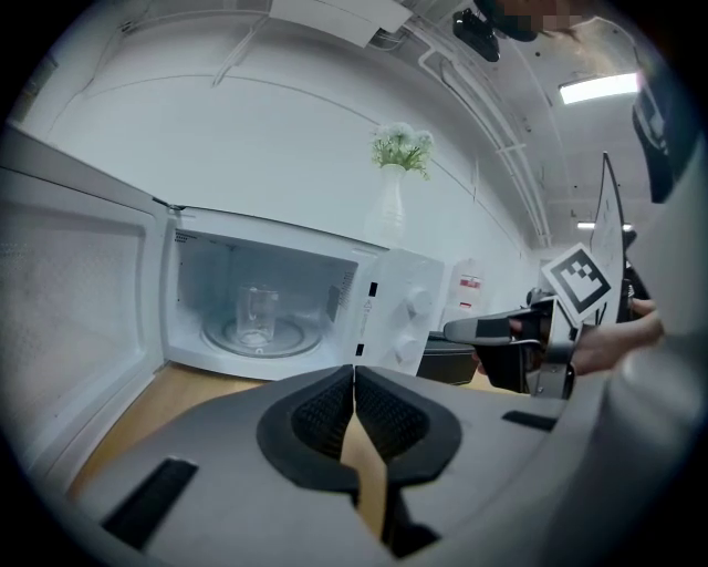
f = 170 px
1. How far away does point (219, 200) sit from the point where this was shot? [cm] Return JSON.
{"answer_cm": 66}
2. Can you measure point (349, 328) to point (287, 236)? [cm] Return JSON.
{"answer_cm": 17}
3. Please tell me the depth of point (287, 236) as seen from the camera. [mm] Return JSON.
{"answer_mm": 213}
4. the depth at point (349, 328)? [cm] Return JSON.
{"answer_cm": 26}
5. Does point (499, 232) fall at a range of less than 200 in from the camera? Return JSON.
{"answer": true}
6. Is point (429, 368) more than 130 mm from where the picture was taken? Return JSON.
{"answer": true}
